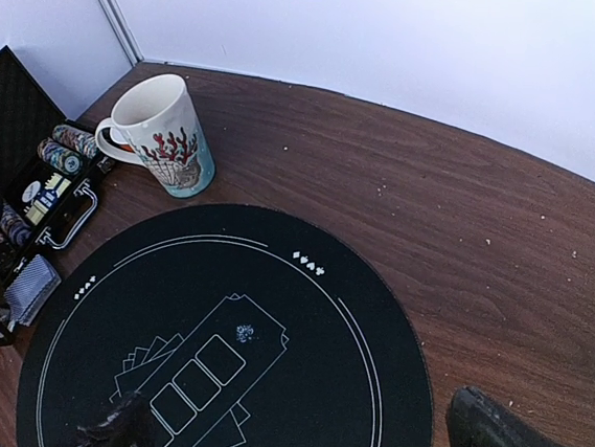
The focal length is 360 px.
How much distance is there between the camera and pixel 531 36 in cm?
29.4

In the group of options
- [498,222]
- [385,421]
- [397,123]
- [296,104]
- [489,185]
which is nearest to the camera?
[385,421]

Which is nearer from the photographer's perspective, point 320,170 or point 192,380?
point 192,380

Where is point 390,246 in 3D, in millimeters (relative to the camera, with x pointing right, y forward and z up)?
(98, 367, -24)

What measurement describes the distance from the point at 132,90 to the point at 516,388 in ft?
1.713

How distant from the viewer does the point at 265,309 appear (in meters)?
0.349

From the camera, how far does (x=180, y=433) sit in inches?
11.36

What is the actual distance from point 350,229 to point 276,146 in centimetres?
16.7

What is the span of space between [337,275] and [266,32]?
0.397 metres

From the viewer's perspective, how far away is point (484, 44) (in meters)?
0.339

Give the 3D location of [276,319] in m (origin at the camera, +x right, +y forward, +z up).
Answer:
(-0.021, 0.341, -0.094)

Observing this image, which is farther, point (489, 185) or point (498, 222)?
point (489, 185)

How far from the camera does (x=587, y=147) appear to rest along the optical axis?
343mm

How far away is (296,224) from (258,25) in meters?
0.338

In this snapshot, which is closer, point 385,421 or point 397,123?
point 385,421

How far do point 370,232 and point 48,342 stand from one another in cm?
42.2

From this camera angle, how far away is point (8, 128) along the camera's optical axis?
19.81 inches

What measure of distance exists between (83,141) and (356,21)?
46.0 centimetres

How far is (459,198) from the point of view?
15.14 inches

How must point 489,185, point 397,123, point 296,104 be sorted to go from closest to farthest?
point 489,185 < point 397,123 < point 296,104

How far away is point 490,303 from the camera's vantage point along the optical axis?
12.35 inches

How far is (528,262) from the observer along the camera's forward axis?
1.073 feet

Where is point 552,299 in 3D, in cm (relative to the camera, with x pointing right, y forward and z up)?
(26.6, 30.0, -7.9)
